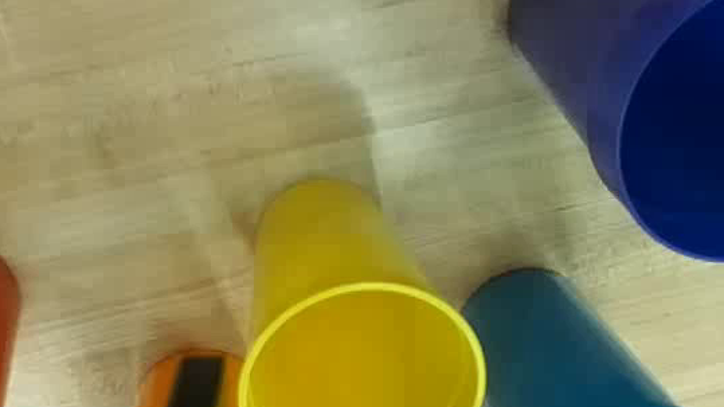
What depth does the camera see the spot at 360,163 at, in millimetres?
~443 mm
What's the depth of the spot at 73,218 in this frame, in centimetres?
~43.3 cm
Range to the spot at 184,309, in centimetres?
~45.9 cm
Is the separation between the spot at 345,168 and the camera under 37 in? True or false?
True
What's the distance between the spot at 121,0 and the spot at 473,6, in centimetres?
~14.4 cm
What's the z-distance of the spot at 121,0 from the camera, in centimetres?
~40.0 cm
